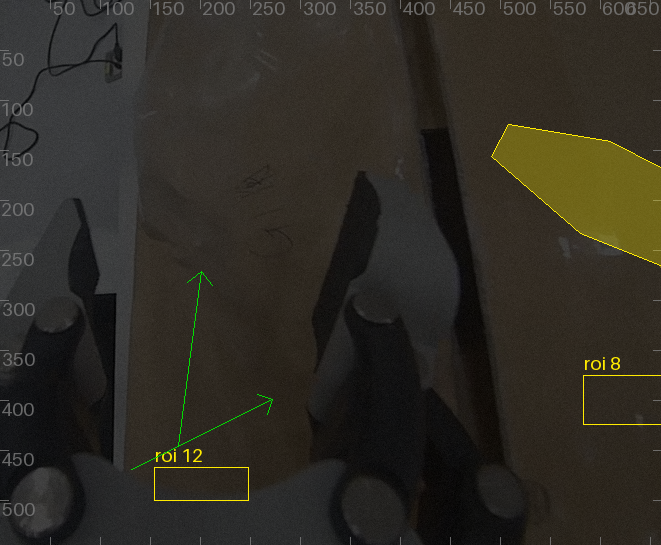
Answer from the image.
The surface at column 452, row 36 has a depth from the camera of 160 millimeters.
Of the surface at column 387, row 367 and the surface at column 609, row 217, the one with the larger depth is the surface at column 609, row 217.
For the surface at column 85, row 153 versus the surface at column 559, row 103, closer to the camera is the surface at column 559, row 103.
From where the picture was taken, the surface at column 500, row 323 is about 146 millimeters away.
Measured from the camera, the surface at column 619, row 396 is 139 millimeters away.
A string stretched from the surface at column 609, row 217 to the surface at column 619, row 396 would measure 50 millimeters.
